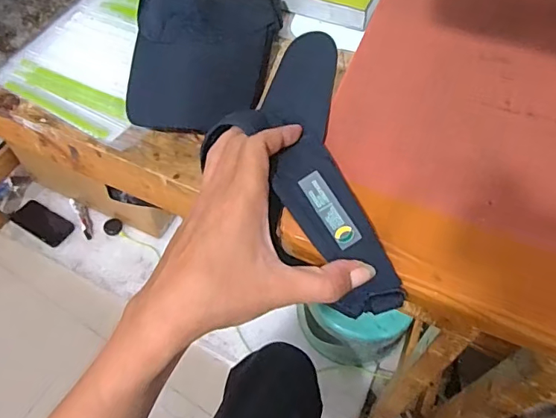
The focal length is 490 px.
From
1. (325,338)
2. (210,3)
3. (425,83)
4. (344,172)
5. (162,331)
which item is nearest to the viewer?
(162,331)

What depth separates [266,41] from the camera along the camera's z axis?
1.948ft

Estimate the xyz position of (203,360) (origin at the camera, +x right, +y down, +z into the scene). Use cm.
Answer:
(-17.0, 34.3, 112.7)

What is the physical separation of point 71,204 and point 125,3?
0.730 metres

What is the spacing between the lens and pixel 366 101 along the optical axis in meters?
0.390

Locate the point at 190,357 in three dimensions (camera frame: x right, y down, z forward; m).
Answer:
(-0.200, 0.336, 1.118)

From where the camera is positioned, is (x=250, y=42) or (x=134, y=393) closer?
(x=134, y=393)

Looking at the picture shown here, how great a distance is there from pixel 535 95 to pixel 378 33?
0.137m

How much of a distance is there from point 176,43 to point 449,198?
36.5 centimetres

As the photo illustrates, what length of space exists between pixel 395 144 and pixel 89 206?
108.8 centimetres

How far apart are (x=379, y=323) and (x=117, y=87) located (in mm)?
679

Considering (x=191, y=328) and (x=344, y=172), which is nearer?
(x=191, y=328)

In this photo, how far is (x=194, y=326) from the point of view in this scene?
1.037 feet

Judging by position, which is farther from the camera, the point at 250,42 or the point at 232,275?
the point at 250,42

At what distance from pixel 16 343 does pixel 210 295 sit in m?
1.160

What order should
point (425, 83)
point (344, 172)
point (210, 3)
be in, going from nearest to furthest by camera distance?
point (344, 172)
point (425, 83)
point (210, 3)

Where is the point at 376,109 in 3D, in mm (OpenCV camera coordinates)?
(77, -79, 386)

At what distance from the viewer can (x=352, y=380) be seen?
1101 mm

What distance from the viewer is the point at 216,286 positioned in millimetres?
316

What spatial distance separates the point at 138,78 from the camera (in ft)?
1.909

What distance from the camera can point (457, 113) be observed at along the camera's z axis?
1.258 feet

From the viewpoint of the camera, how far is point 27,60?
629mm

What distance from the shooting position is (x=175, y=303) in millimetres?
314
